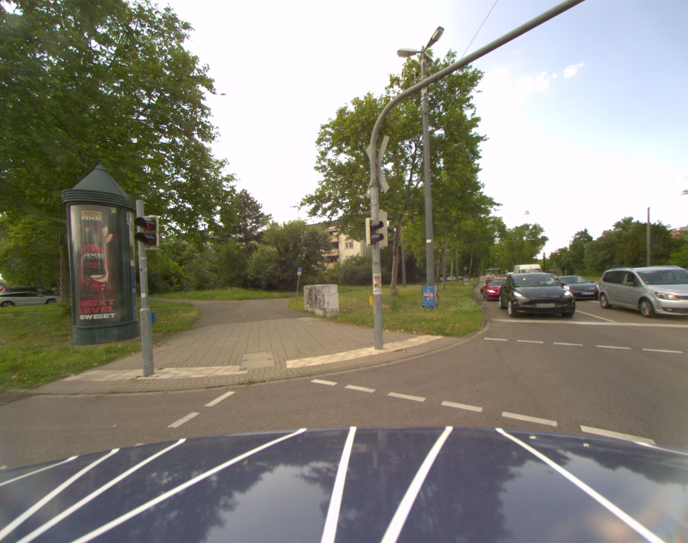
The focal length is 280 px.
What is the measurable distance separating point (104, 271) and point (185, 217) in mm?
7337

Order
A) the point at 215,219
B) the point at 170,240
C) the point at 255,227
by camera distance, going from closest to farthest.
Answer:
the point at 215,219 → the point at 170,240 → the point at 255,227

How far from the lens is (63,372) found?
585 cm

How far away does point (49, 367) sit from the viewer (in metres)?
6.20

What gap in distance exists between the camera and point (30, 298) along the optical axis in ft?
90.2

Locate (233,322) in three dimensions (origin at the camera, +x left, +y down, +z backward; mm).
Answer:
(5039, 2368, -13068)

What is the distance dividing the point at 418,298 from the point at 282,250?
18337 mm

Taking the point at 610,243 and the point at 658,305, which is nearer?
the point at 658,305

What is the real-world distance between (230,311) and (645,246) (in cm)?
6226

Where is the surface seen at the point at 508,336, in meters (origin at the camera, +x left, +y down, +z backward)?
(-4.48, 1.77, -7.50)

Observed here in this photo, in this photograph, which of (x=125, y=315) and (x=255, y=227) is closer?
(x=125, y=315)

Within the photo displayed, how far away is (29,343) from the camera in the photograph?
8.90 m

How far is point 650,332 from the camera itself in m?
7.18

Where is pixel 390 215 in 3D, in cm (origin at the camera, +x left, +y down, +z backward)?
(-223, -263, -1359)

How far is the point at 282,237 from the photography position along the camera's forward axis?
29.1 m

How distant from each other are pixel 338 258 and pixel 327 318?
45.7 metres

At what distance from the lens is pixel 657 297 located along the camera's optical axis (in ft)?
27.1

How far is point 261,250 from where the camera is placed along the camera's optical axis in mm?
33625

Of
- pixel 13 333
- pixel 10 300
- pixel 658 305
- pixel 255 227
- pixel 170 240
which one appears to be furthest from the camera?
pixel 255 227

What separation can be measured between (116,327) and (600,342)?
12.9 m

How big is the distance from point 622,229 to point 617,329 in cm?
6647

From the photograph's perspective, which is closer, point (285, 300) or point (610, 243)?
point (285, 300)

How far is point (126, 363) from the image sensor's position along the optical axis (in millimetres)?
6871
